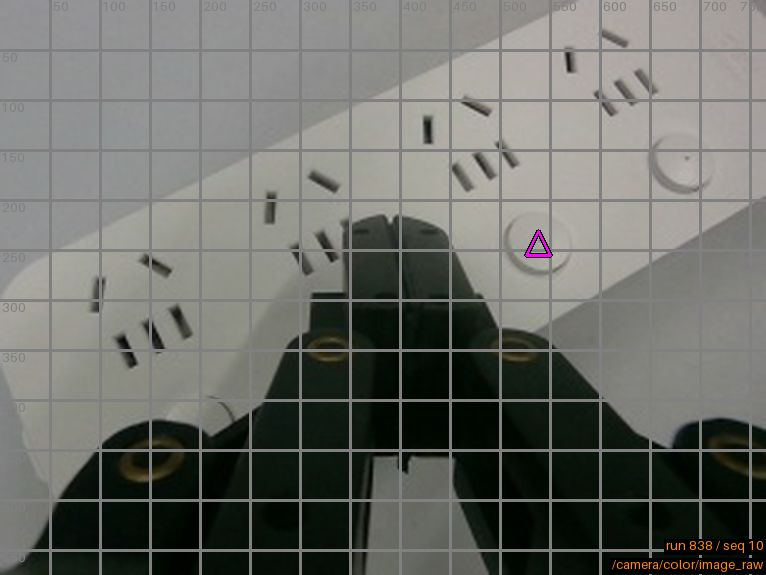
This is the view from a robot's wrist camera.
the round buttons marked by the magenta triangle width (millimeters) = 15
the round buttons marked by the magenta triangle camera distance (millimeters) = 123
